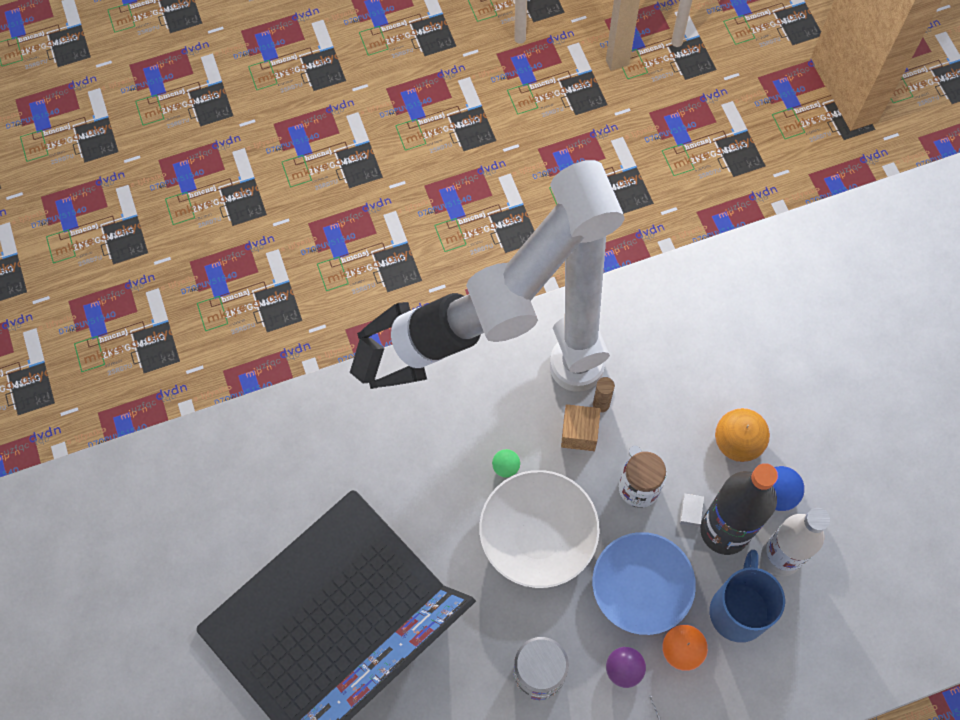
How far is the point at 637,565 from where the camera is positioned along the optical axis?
1839 millimetres

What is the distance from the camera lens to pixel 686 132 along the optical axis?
2.921 metres

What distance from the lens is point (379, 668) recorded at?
167.4cm

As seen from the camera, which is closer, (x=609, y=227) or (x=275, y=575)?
(x=609, y=227)

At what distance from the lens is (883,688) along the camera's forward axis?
1.774 meters

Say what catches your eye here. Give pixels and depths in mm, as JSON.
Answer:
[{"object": "bottle", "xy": [795, 542], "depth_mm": 1690}]

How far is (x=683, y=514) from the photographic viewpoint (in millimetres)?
1850

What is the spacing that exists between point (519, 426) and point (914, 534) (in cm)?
61.1

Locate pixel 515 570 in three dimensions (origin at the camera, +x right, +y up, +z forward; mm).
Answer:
(52, -309, 1825)

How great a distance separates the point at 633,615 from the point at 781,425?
1.242 feet

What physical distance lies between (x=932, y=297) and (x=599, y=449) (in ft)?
1.958

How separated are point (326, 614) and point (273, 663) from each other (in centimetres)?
10.1

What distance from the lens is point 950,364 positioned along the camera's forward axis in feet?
6.397

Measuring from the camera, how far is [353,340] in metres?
2.743

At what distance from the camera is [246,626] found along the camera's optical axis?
1807 millimetres

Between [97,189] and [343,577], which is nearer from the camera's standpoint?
[343,577]

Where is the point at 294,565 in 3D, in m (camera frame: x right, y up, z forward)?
(-0.274, -0.304, 1.838)

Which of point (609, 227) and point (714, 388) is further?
point (714, 388)
